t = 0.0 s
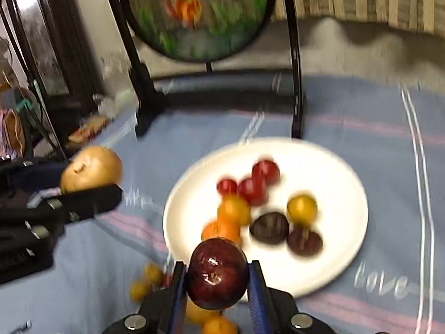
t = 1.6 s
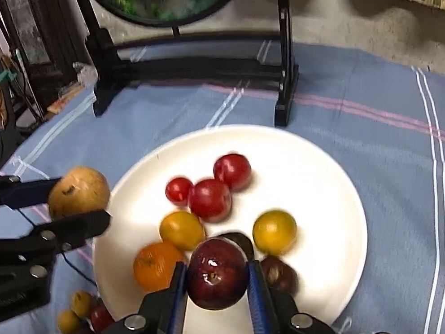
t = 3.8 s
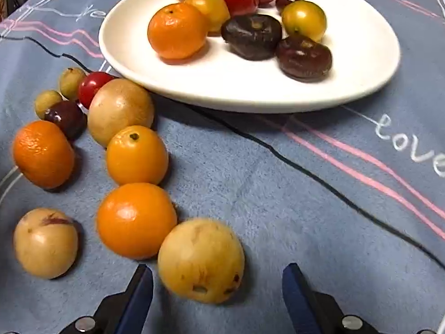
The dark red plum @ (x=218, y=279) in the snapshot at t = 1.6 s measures 2.5 centimetres across.
